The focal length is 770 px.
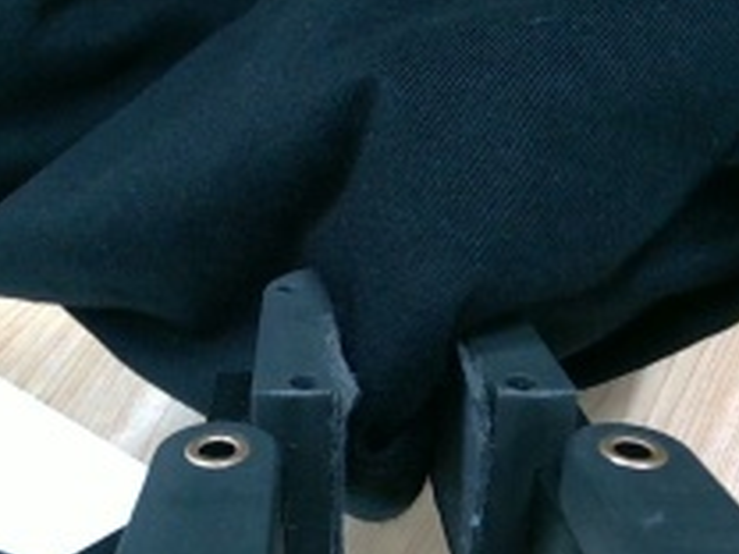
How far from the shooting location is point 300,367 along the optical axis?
82 mm

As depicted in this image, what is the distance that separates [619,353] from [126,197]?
0.078 m

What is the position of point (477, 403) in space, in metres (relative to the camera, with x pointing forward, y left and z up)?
(0.082, -0.011, -0.014)

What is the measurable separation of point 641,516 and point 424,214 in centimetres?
4.2

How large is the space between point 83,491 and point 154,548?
0.197 meters

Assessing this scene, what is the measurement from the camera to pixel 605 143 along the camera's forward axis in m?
0.092

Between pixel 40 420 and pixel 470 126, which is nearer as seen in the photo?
pixel 470 126

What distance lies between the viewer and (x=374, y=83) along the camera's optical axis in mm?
91

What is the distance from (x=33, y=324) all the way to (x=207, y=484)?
0.254m

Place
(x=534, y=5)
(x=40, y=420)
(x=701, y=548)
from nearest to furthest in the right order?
1. (x=701, y=548)
2. (x=534, y=5)
3. (x=40, y=420)

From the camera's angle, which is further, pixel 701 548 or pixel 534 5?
pixel 534 5

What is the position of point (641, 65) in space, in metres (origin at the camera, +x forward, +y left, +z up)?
(0.091, -0.030, 0.024)

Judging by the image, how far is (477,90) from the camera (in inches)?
3.53

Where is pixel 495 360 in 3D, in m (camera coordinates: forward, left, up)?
(0.087, -0.014, -0.009)

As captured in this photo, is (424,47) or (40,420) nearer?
(424,47)

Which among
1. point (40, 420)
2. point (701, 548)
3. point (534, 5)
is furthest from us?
point (40, 420)

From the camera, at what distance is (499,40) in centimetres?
8.9

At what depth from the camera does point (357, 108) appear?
0.303 feet

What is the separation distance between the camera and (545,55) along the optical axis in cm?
8.9

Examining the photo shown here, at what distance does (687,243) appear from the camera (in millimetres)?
106

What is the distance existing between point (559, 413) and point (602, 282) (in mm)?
25

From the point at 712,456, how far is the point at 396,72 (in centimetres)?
16.1

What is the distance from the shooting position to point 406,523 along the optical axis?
21.0 cm
